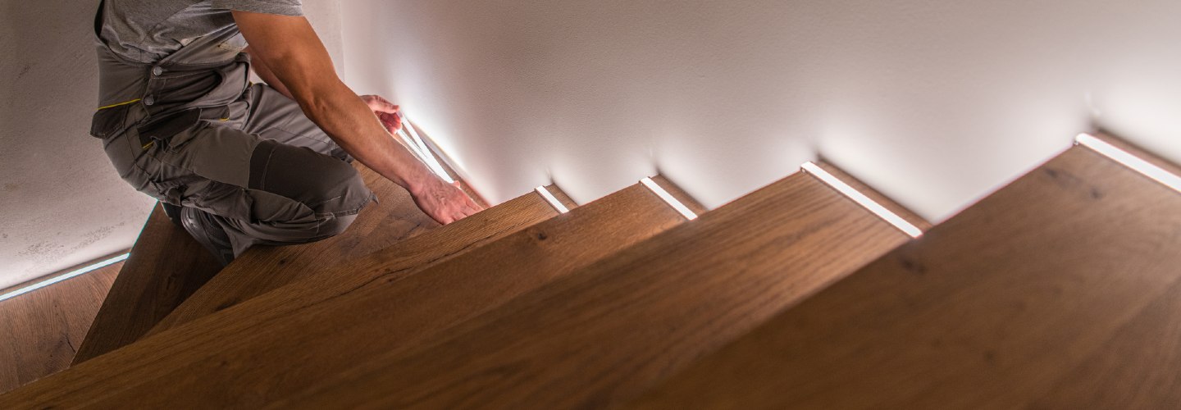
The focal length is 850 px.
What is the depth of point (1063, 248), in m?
0.82
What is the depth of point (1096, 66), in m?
0.88
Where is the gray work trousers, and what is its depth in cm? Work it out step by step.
Pixel: (248, 171)
Opposite edges: (104, 143), (373, 195)
Size in pixels = sqrt((373 - 104)^2 + (195 - 143)^2) = 274 px
Physical size: about 58.3 cm
Depth = focal length * physical size / size in pixels = 850 * 58.3 / 274 = 180.9 cm
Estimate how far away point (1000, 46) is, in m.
0.93
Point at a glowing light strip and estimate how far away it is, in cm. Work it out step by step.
Pixel: (862, 200)
Opposite edges: (804, 163), (921, 235)
Size in pixels = sqrt((921 - 804)^2 + (235 - 163)^2) = 137 px
Physical size: about 17.8 cm
Depth = focal length * physical size / size in pixels = 850 * 17.8 / 137 = 110.4 cm
